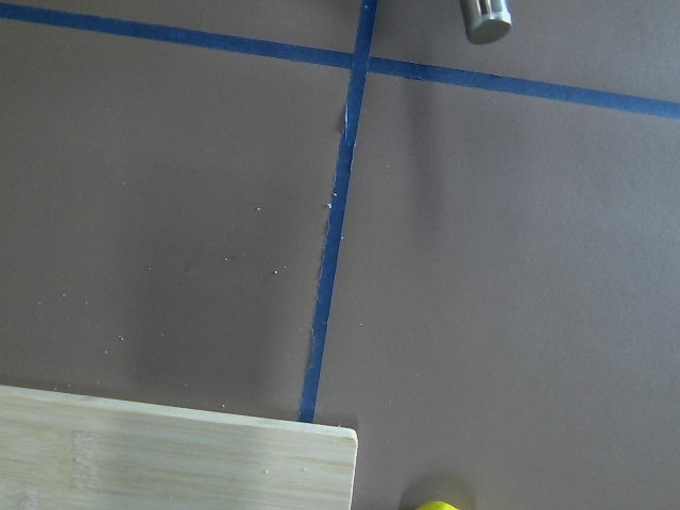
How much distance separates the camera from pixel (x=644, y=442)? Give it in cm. 32.9 cm.
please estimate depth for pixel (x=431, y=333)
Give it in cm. 32.8 cm.
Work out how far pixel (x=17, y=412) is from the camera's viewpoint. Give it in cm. 31.3 cm.
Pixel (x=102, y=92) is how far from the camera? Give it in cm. 32.5 cm.
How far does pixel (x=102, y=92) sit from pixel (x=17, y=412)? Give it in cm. 21.5 cm.
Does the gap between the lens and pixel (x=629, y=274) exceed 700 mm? No.
